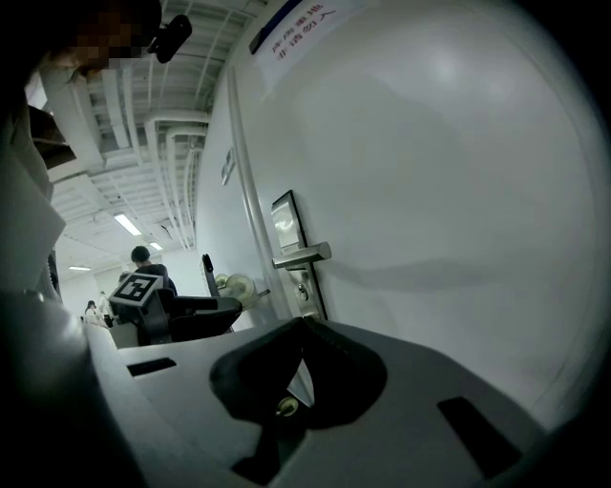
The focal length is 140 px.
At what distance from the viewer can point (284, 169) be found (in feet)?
0.877

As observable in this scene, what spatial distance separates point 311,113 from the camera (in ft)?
0.633

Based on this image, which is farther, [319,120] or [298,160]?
[298,160]

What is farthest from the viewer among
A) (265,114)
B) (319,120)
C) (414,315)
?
(265,114)

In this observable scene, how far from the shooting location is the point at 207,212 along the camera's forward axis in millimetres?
1162

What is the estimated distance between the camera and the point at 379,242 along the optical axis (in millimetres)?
172

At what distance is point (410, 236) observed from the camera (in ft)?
0.468

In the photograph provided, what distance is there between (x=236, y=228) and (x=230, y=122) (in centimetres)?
45.1

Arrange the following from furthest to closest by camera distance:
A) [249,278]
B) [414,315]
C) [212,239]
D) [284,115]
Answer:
[212,239] > [249,278] > [284,115] > [414,315]

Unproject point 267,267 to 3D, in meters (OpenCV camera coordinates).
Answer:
(-0.110, 0.067, 0.415)

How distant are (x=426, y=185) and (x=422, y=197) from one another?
14mm

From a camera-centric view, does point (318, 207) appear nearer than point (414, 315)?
No

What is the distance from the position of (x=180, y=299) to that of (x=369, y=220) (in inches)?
10.71

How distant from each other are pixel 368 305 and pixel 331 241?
0.374ft

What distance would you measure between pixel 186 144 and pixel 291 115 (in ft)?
5.207

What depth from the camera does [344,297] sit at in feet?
0.752

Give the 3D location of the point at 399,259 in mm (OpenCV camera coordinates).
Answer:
(115, 18, 156)

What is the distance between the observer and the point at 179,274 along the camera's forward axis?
3549 millimetres

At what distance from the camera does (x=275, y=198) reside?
30.7cm

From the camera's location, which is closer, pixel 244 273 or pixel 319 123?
pixel 319 123

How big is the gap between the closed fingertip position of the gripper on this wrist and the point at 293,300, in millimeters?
243

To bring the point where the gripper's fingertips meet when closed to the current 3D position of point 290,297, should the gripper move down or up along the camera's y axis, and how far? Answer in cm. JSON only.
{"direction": "down", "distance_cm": 7.8}

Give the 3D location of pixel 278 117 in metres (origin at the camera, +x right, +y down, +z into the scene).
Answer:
(-0.057, -0.274, 0.248)

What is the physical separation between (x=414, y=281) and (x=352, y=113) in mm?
232

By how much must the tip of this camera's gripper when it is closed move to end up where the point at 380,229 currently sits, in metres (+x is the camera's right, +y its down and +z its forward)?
(0.101, -0.072, 0.061)

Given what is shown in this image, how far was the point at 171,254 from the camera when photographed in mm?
3549

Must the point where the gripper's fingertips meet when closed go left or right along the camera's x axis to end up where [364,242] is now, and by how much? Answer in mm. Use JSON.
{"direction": "right", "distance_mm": 87}
